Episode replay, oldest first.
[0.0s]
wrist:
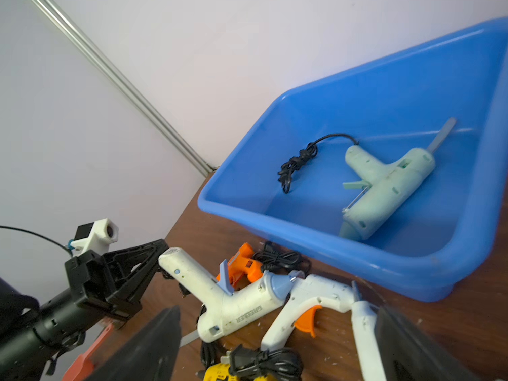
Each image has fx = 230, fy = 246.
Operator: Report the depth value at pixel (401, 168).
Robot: 0.291 metres
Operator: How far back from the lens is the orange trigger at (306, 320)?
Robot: 0.275 metres
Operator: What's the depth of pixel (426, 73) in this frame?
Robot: 0.295 metres
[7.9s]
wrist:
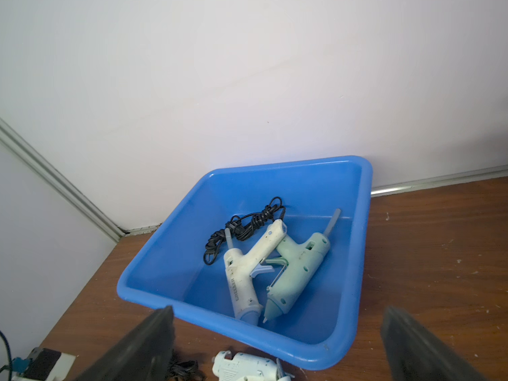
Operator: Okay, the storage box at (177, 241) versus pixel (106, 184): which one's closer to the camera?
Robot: the storage box at (177, 241)
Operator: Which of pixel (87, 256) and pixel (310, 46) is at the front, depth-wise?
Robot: pixel (310, 46)
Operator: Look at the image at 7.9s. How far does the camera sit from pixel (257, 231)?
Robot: 0.517 metres
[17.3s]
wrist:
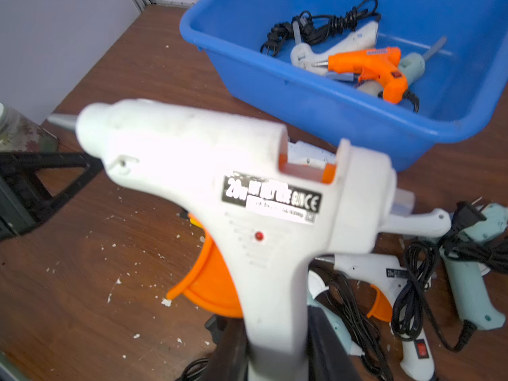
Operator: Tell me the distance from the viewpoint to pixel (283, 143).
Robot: 0.064 metres
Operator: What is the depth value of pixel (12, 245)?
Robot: 0.407 metres
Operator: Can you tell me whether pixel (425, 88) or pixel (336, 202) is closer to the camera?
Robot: pixel (336, 202)
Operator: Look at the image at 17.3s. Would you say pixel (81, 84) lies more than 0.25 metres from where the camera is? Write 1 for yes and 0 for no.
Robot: 1
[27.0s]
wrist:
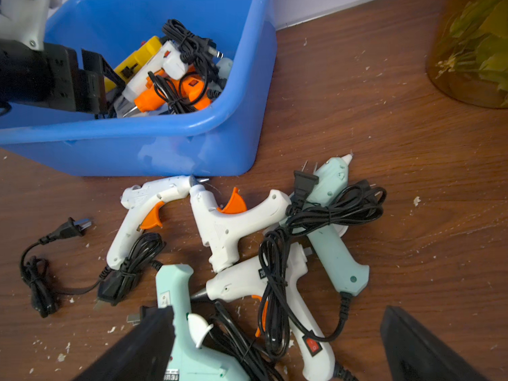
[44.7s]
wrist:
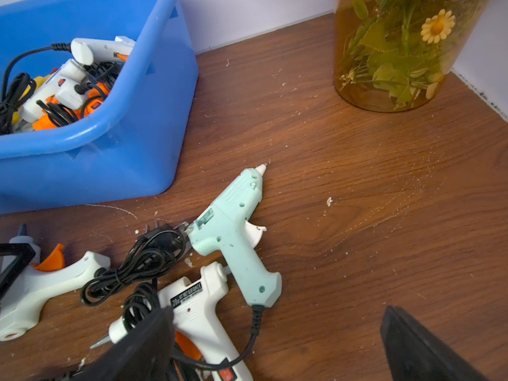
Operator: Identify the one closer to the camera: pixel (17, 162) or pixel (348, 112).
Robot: pixel (17, 162)
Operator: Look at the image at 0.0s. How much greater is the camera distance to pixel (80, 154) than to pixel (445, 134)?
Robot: 0.351 metres
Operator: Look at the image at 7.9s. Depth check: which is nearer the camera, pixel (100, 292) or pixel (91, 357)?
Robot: pixel (91, 357)
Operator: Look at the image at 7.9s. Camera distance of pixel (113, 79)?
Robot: 0.469 metres
